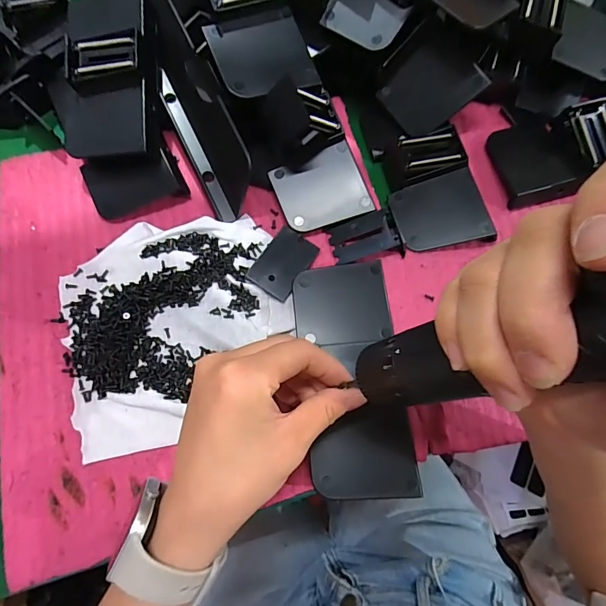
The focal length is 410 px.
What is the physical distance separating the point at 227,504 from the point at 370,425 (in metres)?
0.118

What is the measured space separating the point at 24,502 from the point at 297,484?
0.186m

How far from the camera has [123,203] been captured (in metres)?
0.341

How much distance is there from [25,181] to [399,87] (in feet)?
1.091

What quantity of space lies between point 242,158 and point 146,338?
0.561 feet

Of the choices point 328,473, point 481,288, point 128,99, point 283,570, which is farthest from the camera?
point 283,570

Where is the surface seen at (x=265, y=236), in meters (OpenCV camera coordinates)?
(-0.031, -0.055, 0.337)

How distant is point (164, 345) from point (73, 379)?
2.74 inches

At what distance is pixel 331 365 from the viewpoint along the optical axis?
0.231 m

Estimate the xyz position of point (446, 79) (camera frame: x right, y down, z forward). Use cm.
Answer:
(11.9, -18.4, 33.7)

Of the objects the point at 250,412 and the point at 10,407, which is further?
the point at 10,407

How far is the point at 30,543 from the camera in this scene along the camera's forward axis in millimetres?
270

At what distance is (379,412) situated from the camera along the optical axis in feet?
0.916

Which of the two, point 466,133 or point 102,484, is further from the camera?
point 466,133

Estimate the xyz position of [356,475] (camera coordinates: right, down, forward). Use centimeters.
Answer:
(3.5, 11.3, 26.7)

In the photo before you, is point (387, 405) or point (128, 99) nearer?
point (387, 405)

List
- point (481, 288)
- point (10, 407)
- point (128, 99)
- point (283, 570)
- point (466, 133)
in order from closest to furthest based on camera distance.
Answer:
point (481, 288) < point (10, 407) < point (128, 99) < point (466, 133) < point (283, 570)

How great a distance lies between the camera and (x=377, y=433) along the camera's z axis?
0.908 ft

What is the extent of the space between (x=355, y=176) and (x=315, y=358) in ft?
0.575

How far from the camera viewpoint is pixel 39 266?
1.078 feet

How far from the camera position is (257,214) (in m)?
0.345

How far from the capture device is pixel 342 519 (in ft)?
1.681

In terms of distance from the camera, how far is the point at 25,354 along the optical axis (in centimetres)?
30.9
